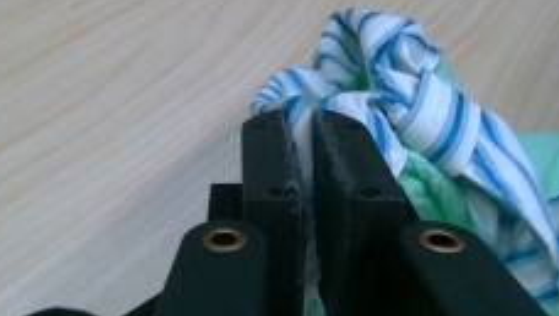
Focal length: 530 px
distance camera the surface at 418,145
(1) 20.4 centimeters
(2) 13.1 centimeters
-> (2) 13.1 centimeters
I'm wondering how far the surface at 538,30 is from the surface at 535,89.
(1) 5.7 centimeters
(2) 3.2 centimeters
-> (1) 5.7 centimeters
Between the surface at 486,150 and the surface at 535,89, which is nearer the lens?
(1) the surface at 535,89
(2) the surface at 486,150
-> (2) the surface at 486,150
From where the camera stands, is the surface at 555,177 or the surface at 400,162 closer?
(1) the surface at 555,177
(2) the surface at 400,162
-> (2) the surface at 400,162
